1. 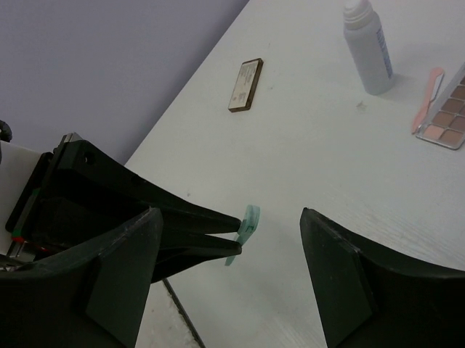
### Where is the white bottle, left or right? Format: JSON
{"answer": "right"}

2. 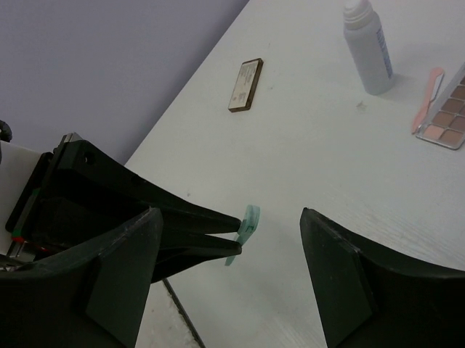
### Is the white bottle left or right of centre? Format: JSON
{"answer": "right"}

